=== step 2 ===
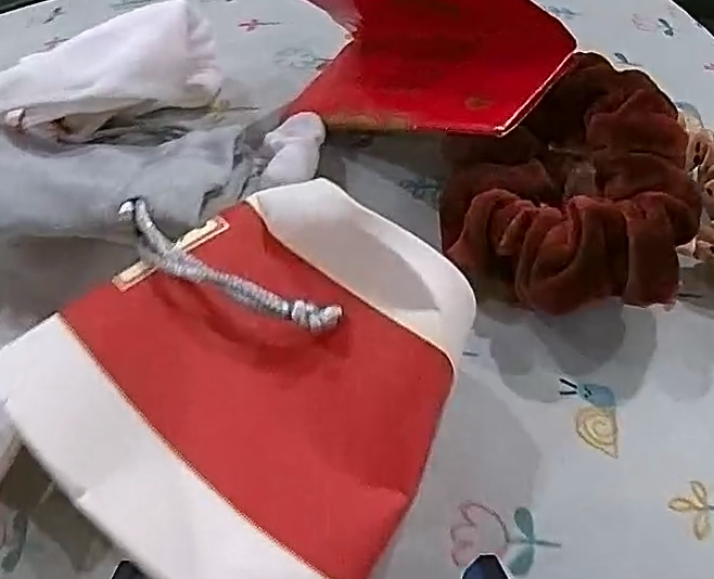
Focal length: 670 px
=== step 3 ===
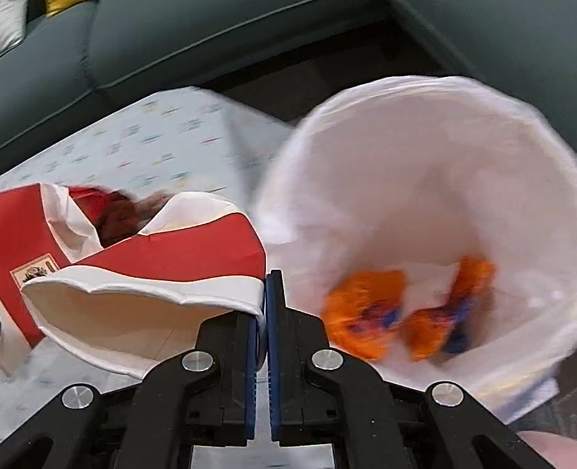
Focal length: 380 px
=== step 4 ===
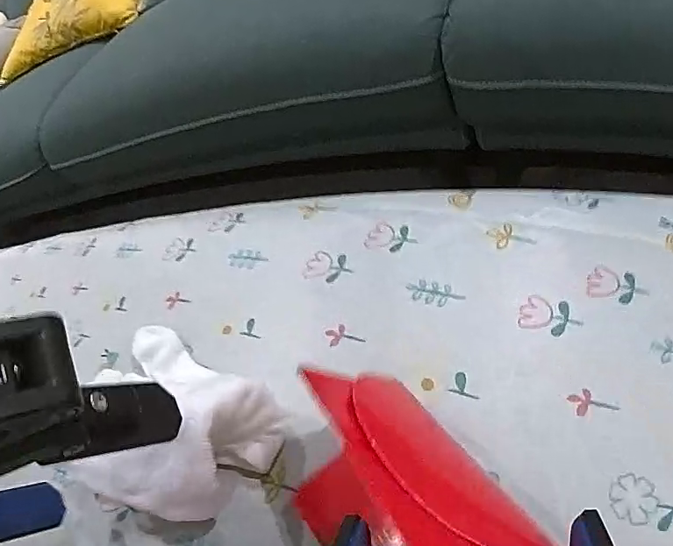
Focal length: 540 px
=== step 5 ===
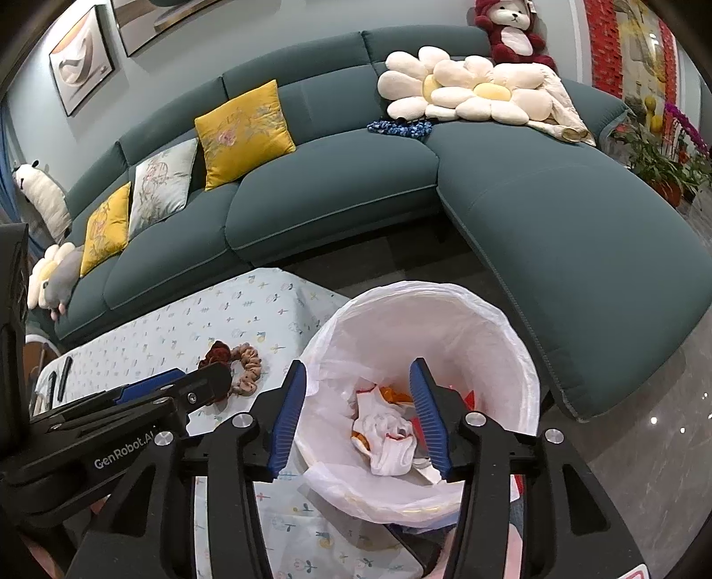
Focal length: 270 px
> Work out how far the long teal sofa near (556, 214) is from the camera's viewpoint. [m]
0.447
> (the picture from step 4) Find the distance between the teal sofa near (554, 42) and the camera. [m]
0.497
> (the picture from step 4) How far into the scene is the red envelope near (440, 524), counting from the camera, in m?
0.112
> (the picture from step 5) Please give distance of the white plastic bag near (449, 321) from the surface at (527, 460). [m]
0.283
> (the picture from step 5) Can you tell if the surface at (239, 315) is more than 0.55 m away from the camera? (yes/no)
no
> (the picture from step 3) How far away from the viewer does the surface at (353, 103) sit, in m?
0.300
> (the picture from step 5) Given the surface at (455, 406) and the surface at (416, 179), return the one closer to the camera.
surface at (455, 406)
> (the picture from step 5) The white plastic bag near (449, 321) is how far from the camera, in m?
0.337
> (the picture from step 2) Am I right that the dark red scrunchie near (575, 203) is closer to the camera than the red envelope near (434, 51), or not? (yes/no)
yes
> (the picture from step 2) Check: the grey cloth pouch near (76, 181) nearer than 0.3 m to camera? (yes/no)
yes
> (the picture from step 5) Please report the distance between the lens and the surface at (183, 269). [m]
0.813
